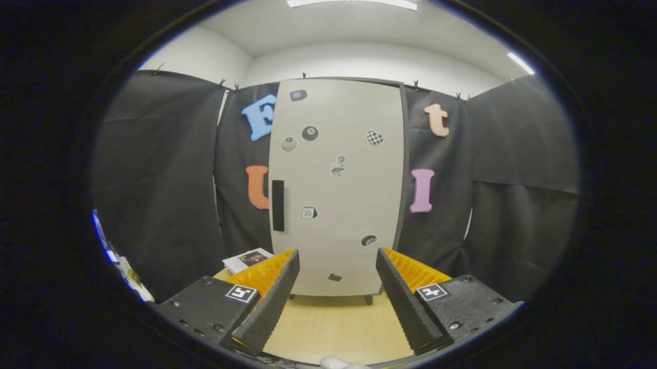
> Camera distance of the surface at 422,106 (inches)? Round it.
36 inches
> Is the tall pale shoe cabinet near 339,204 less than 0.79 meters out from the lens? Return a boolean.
true
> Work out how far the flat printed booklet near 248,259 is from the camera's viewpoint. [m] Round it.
0.71 meters
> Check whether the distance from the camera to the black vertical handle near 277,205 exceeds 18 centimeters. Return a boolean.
true
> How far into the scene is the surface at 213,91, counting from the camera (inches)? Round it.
31 inches
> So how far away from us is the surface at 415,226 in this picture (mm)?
998 millimeters
